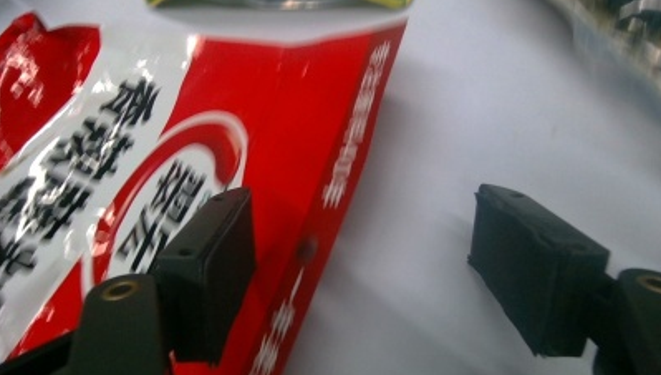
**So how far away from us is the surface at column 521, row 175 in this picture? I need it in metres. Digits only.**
0.113

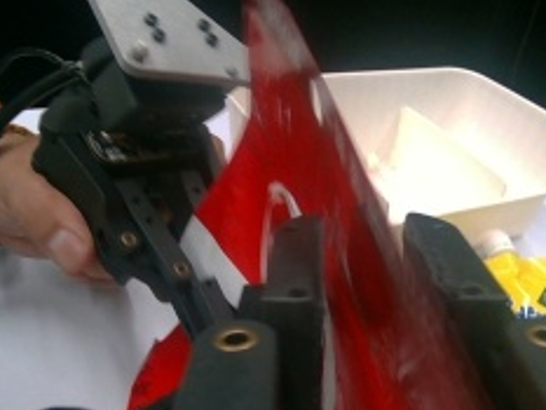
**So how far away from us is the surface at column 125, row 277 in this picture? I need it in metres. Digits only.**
0.213

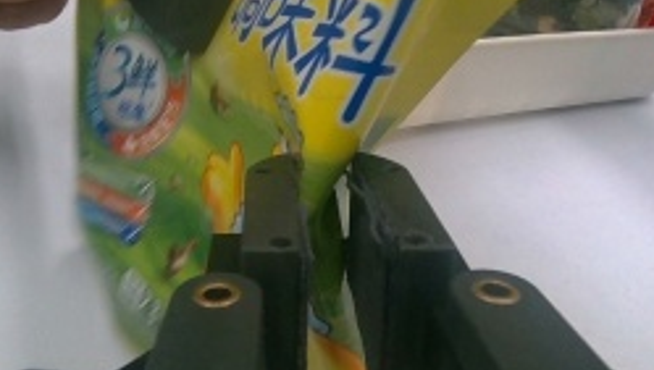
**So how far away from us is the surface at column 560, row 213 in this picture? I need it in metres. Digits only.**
0.256

